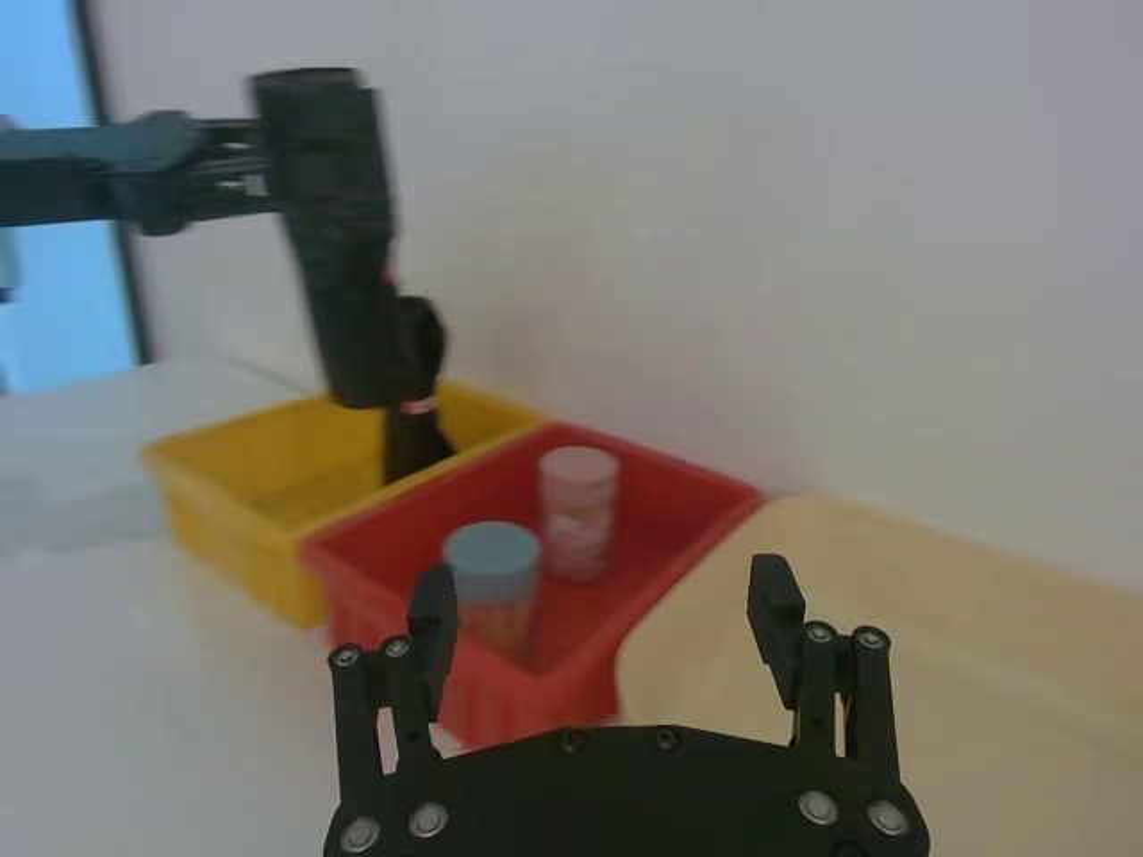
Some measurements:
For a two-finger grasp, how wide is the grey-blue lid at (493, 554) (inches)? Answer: 1.8
